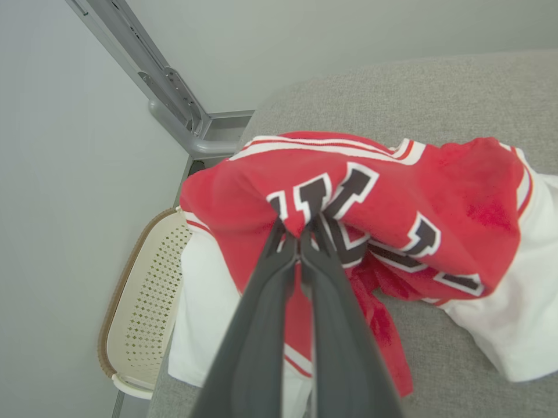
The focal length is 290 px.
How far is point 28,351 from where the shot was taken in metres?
0.38

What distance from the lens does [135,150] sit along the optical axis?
1.897ft

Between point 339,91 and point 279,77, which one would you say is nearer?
point 339,91

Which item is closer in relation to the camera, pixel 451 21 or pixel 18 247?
pixel 18 247

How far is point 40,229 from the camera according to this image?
0.41m

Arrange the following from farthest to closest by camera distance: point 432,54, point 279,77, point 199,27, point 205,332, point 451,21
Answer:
1. point 279,77
2. point 199,27
3. point 432,54
4. point 451,21
5. point 205,332

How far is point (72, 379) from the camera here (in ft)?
1.44

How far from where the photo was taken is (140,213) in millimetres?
586

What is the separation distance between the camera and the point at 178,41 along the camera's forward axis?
62.9 centimetres

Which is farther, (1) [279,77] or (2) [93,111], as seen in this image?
(1) [279,77]

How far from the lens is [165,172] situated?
2.167 feet

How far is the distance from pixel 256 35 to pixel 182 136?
0.29 meters

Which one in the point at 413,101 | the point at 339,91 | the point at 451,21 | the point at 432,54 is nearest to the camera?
the point at 413,101

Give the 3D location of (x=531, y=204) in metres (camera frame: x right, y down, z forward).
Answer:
(0.140, -0.003, 0.149)

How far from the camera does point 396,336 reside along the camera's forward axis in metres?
0.16

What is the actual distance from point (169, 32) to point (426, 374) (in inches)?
29.19

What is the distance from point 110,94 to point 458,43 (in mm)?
659

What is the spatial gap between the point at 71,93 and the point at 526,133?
1.967 ft

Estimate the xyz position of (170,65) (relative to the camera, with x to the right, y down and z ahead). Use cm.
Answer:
(-26.9, -35.7, 69.2)

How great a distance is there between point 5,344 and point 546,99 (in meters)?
0.65

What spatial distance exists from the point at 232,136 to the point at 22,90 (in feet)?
1.54

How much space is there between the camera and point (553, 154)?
19.1 cm

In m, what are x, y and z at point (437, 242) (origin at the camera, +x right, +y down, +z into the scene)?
(0.057, 0.012, 0.099)
